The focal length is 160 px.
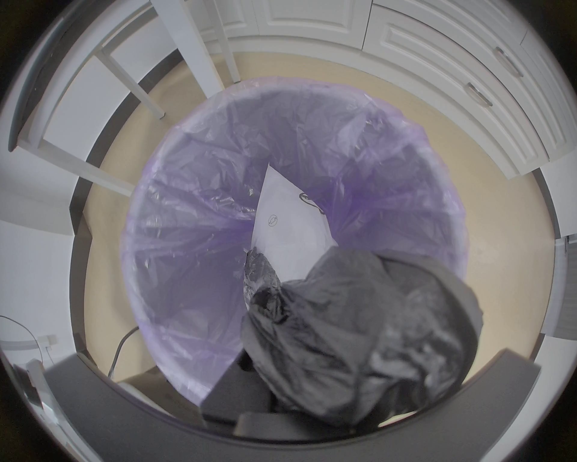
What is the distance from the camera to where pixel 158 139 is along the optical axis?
39.7 cm

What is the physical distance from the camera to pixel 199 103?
40.3 centimetres

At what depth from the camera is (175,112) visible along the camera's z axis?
410 mm
